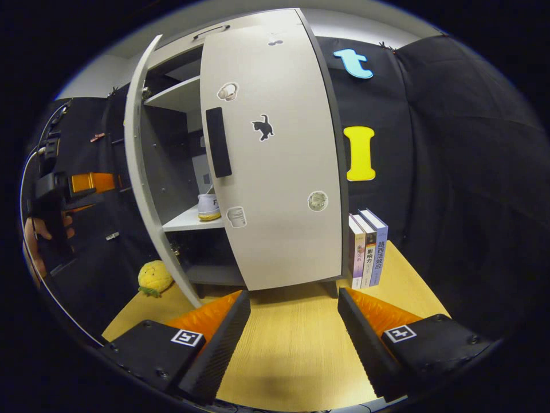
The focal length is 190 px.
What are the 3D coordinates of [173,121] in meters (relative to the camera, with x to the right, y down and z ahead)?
(-0.383, -0.353, 0.532)

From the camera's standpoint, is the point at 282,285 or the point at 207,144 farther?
the point at 282,285

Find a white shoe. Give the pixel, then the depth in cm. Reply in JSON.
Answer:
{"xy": [208, 207], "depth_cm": 44.4}

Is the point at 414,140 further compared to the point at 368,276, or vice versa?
the point at 414,140

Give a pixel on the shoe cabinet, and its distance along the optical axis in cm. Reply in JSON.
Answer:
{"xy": [183, 94], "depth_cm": 42.1}

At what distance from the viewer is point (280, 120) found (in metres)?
0.316

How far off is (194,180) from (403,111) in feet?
3.531

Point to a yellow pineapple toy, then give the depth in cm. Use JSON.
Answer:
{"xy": [154, 278], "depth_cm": 55.6}

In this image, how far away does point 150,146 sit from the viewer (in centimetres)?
43.0

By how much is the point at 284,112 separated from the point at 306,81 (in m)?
0.101

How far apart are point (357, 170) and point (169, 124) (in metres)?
0.839

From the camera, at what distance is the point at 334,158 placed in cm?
34.6

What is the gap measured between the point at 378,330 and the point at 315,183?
0.324 m

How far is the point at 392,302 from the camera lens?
39.6cm

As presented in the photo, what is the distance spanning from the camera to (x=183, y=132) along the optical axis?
60.2cm

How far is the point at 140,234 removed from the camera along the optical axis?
0.733m

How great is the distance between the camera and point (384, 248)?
17.88 inches

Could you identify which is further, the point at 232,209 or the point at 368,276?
the point at 368,276

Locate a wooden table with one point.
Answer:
[297, 355]

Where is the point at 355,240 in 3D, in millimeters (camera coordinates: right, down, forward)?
(218, 105, 458)

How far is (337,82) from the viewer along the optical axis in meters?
0.661
